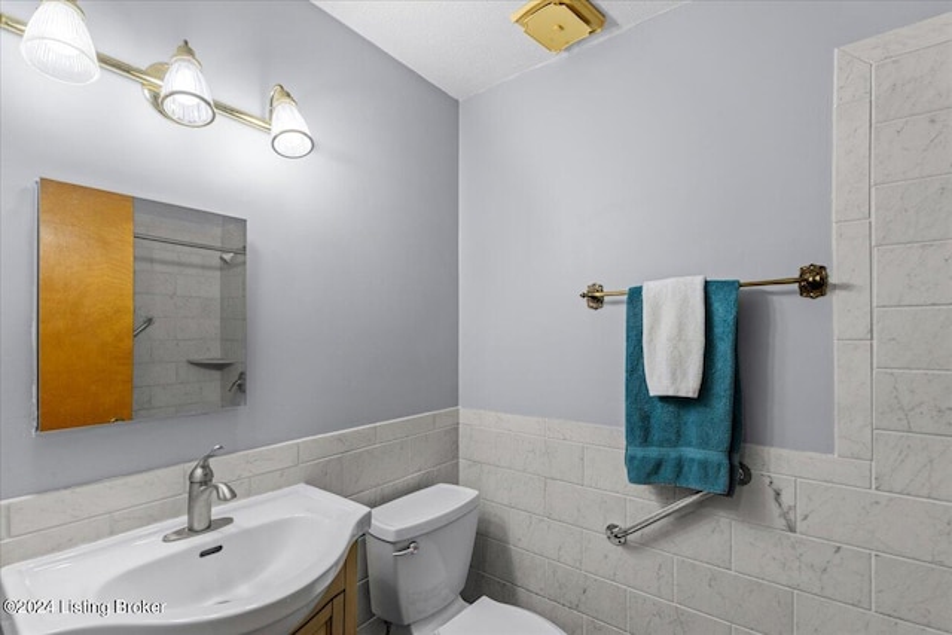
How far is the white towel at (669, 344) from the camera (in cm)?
135.4
